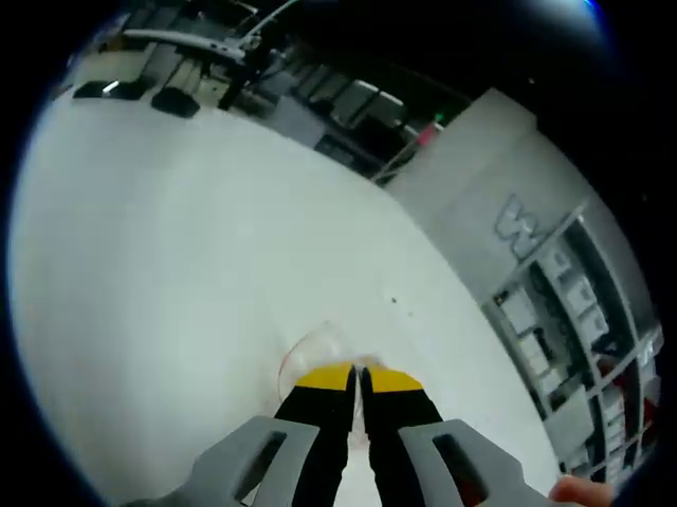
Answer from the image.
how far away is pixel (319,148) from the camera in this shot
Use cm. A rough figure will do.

Around 197 cm.

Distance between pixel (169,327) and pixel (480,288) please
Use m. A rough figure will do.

Estimated: 2.78 m.

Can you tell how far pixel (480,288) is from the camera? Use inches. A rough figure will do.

It's roughly 92 in from the lens.

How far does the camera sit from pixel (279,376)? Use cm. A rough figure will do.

Approximately 13 cm.

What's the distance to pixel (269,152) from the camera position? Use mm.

I'd say 356 mm.

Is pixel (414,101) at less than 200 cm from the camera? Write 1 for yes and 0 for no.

0

